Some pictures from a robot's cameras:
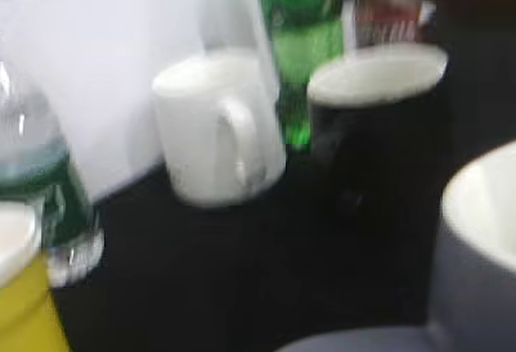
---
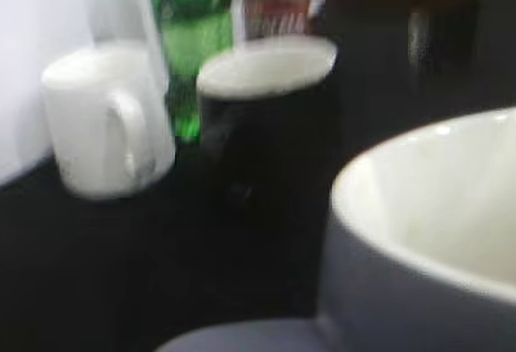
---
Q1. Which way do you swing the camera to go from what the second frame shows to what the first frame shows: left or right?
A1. Left

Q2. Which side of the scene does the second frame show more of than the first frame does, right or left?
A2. Right

